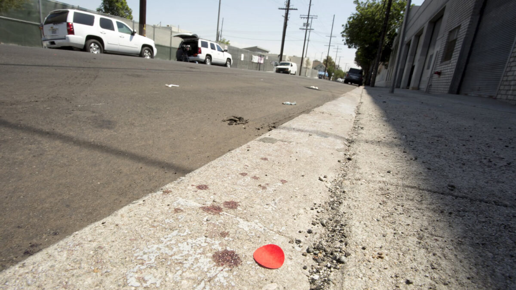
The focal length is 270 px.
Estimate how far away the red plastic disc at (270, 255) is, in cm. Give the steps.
Edges: (253, 256), (284, 256)
Physical size ~ 12.9 cm
Size in the image = 284 - 253 = 31 px
Depth = focal length * physical size / size in the image = 270 * 12.9 / 31 = 112.4 cm
